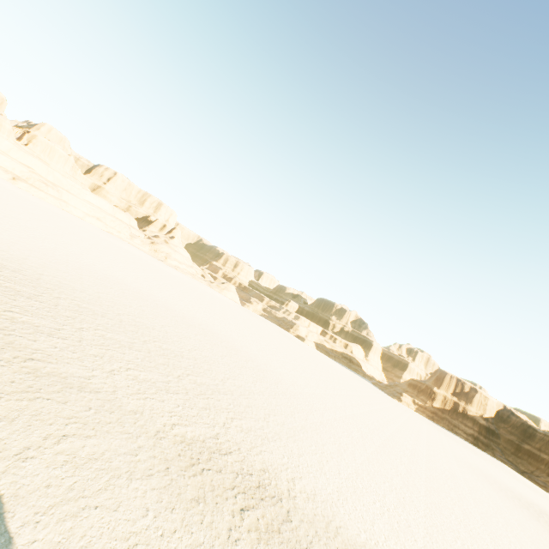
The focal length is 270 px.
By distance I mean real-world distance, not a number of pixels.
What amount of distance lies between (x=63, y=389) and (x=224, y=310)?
1964 inches

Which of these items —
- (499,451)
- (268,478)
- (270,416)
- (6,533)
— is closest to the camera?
(6,533)

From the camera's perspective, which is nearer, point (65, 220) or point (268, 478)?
point (268, 478)

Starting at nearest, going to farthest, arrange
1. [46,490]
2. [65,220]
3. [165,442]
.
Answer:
1. [46,490]
2. [165,442]
3. [65,220]

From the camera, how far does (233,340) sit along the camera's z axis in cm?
3200

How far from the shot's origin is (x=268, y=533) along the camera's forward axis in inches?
301

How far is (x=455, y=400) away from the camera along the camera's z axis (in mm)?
78188

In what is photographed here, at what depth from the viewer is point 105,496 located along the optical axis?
20.1 ft

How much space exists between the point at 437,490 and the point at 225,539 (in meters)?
21.1

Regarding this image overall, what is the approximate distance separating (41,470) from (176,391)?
22.2 feet

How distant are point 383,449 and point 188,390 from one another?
1839 cm

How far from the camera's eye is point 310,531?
8.68m

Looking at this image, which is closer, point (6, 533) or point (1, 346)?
point (6, 533)

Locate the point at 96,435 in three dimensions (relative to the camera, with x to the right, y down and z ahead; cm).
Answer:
(-494, 446, 761)

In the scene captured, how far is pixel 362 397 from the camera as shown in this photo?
4659 centimetres

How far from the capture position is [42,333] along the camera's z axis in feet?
36.1

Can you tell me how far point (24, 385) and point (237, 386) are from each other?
38.0 feet

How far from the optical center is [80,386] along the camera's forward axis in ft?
30.2

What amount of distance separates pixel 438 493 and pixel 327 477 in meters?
13.1

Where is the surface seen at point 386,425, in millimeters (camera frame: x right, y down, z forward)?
(13955, 18767, 34219)

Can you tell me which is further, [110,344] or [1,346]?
[110,344]

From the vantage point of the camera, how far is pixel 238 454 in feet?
34.6

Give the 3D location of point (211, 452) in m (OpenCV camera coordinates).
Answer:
(-2.23, 6.29, 9.70)
